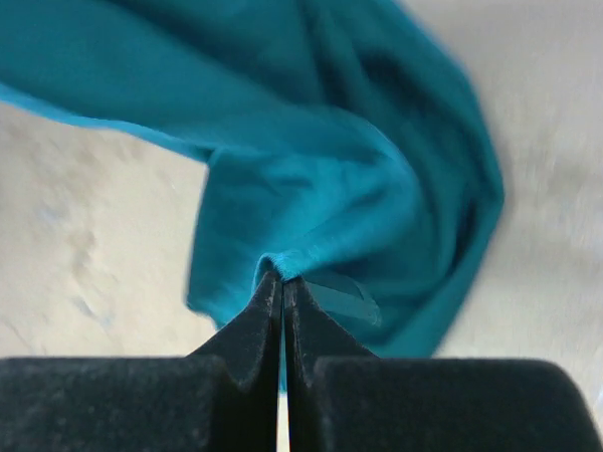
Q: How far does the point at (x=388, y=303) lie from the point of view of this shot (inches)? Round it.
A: 10 in
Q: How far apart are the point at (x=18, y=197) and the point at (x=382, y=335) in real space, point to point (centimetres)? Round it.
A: 47 cm
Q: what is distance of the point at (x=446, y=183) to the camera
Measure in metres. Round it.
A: 0.25 m
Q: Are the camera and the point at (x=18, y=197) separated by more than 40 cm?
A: Yes
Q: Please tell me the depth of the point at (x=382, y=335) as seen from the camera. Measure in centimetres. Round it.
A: 26 cm
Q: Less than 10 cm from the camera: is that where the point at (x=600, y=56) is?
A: No
